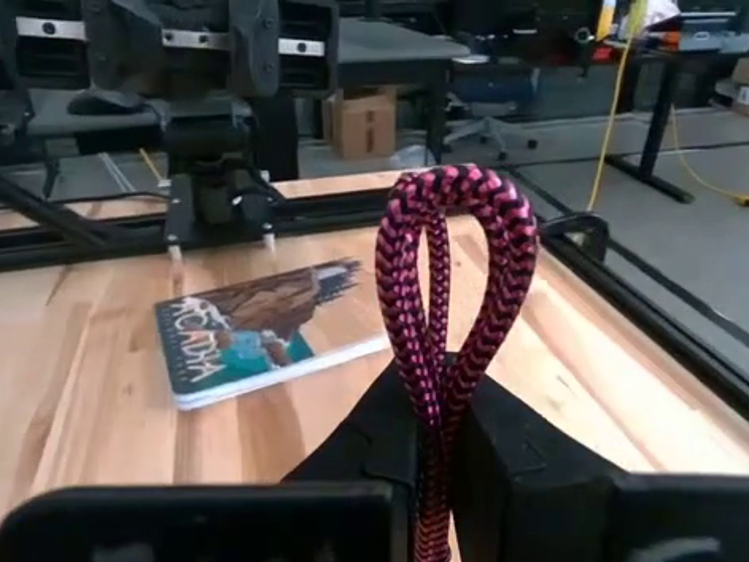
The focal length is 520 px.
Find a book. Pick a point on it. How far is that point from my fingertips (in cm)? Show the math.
Where the fingertips would meet: at (428, 373), depth ≈ 10.9 cm
Book: at (253, 333), depth ≈ 44.8 cm
Forward = object depth − fingertip depth = 44.8 − 10.9 = 33.9 cm
Right of the fingertips ≈ -11.9 cm
Down from the fingertips ≈ 2.3 cm
Straight-line distance = √(forward² + right² + down²) = √(33.9² + (-11.9)² + 2.3²) = 36.0 cm
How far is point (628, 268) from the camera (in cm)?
215.5
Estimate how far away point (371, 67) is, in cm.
93.2
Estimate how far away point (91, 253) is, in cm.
56.1
